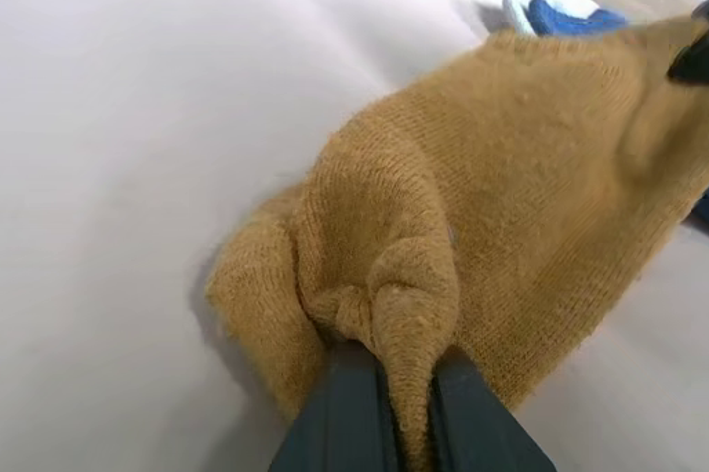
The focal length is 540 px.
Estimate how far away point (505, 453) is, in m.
0.063
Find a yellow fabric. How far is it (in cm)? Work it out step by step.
Position in the image: (480, 213)
Edges: (352, 120), (600, 318)
Span in pixels = √((600 − 352)² + (318 − 120)²) = 317 px
True span ≈ 6.7 cm
Depth = focal length × true span ÷ span in pixels = 540 × 6.7 ÷ 317 = 11.4 cm
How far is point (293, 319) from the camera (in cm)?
9.9
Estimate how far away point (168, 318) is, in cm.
10.6
